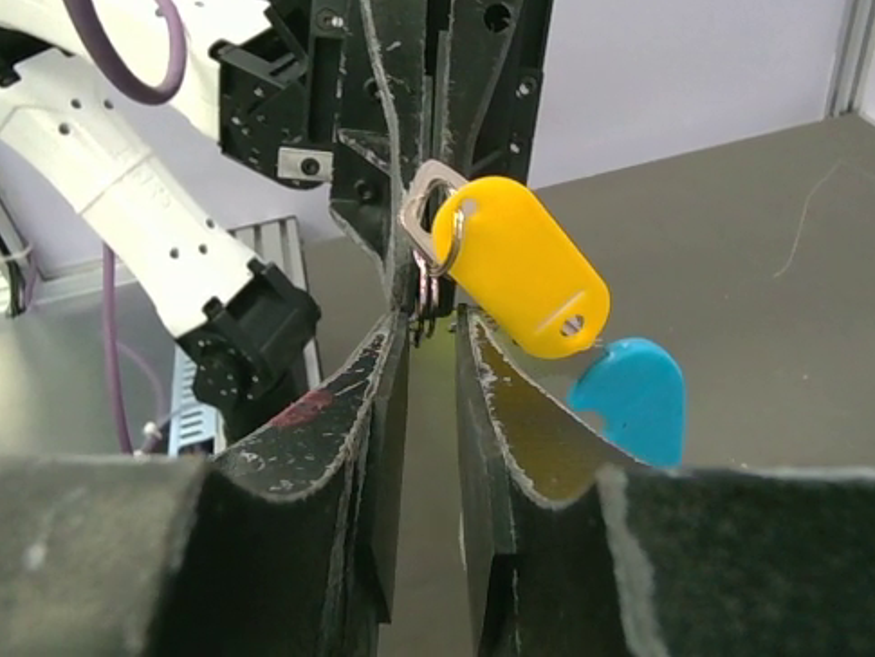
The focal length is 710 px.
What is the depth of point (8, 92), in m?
0.417
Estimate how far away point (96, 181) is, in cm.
44.3
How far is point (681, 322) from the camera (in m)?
0.627
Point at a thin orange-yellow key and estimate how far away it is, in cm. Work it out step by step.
Location: (516, 264)
Edges: (483, 309), (561, 231)
Size in pixels = sqrt((561 - 483)**2 + (309 - 231)**2) = 110 px
Actual size ~ 2.1 cm
Depth = focal length * actual size / size in pixels = 710 * 2.1 / 110 = 13.6 cm
